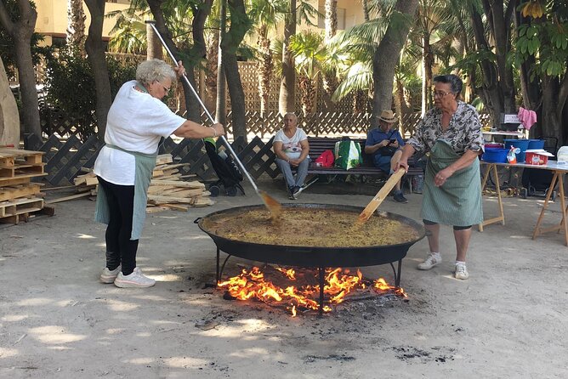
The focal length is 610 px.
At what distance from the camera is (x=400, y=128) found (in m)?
23.3

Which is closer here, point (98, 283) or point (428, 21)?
point (98, 283)

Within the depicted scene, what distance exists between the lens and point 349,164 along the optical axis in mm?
9234

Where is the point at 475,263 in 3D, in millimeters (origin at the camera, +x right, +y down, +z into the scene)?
(1812, 703, 5730)

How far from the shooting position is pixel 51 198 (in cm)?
824

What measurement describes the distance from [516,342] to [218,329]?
192 centimetres

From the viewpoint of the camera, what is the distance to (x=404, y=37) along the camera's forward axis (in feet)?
31.2

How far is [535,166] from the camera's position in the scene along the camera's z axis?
261 inches

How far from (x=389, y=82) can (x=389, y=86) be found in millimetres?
68

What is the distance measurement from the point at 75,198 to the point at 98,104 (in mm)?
3106

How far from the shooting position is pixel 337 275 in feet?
16.0

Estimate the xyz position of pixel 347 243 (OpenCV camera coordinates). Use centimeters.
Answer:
(44, 37, 419)

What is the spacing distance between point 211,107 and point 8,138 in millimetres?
14114

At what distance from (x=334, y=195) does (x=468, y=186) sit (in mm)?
4463

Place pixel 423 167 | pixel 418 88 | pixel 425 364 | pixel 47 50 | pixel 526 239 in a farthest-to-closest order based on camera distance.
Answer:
pixel 418 88 > pixel 47 50 > pixel 423 167 > pixel 526 239 > pixel 425 364

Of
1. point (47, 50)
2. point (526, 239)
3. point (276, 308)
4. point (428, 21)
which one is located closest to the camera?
point (276, 308)

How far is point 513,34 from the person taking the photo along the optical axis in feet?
37.5

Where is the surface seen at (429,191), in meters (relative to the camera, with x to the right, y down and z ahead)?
(1.26, 0.02, 5.24)

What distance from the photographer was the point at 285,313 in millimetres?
4262

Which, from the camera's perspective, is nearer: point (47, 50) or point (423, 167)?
point (423, 167)

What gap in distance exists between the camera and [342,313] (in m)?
4.29

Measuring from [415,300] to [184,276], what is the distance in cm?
189

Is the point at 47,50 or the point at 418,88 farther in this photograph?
the point at 418,88
